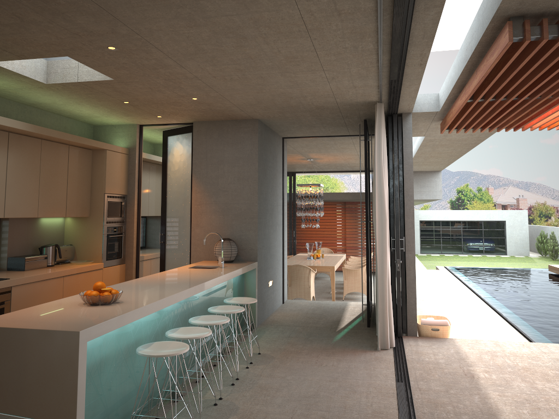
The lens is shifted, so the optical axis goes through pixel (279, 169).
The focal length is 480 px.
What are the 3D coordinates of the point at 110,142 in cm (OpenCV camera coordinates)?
(-262, -41, 747)

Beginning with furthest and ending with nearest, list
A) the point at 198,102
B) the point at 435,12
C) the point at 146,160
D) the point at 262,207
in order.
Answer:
1. the point at 146,160
2. the point at 262,207
3. the point at 198,102
4. the point at 435,12

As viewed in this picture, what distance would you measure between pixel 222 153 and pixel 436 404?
4.31 meters

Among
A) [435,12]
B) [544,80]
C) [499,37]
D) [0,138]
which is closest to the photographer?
[435,12]

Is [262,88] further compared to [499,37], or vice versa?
[262,88]

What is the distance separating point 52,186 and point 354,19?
443 centimetres

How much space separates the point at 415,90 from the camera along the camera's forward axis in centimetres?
537

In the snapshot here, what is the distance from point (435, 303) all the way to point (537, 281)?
525 centimetres

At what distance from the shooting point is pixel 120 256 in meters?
7.12

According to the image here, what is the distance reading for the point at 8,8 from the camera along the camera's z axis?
10.6ft

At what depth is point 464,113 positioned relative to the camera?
5.73 m

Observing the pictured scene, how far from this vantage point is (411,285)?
637 centimetres

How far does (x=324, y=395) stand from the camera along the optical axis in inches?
165

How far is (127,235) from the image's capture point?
727cm

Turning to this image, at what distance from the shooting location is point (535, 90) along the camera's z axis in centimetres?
487

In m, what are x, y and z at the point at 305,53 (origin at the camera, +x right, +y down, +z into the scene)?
(0.22, -0.99, 4.13)

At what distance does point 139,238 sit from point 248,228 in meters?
1.78

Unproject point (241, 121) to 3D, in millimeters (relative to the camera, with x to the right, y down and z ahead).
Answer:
(-563, -689, 7057)

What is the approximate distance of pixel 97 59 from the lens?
14.1 ft

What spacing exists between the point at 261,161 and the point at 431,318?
444 cm

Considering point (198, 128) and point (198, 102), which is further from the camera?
point (198, 128)

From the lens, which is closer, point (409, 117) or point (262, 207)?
point (409, 117)

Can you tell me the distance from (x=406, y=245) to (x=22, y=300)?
4634 millimetres
